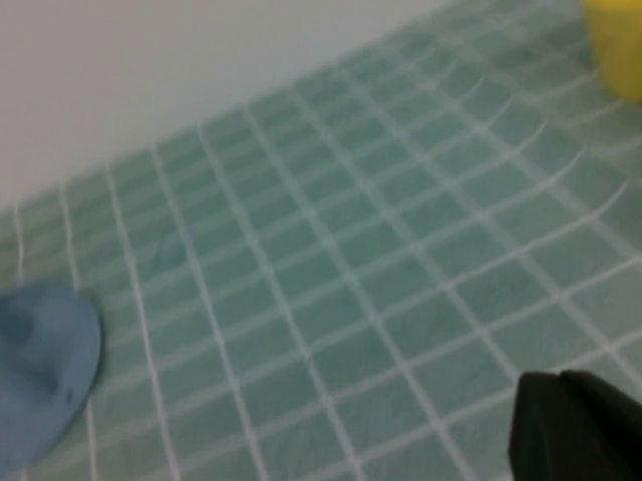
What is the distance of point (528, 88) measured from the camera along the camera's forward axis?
1.550 feet

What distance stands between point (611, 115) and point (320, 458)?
0.308 metres

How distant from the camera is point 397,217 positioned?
16.83 inches

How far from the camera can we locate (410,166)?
1.495 ft

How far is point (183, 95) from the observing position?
0.560 meters

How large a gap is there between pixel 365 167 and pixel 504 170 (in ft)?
0.337

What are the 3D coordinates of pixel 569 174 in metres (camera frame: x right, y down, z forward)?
(0.171, -0.049, 0.408)

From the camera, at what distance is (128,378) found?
40.7cm

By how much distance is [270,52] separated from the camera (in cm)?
55.4

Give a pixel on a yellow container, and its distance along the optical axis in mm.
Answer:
(616, 45), 411 mm

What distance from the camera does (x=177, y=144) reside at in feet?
1.847

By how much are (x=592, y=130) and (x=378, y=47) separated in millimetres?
215

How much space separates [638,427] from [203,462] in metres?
0.304

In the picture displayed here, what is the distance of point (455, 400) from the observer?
33.3 centimetres

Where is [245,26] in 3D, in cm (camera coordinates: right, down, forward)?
(-5.9, -19.3, 53.0)

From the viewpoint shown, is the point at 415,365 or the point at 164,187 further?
the point at 164,187

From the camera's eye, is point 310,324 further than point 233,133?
No
